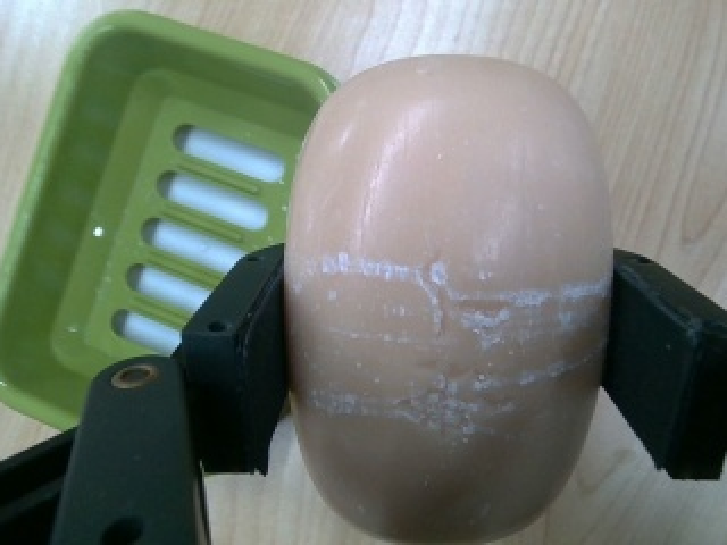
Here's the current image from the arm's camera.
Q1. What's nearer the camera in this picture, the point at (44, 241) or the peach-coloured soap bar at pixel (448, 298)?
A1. peach-coloured soap bar at pixel (448, 298)

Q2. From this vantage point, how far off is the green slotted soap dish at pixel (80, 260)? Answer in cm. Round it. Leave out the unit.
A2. 18

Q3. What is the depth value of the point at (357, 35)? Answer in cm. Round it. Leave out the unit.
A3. 17

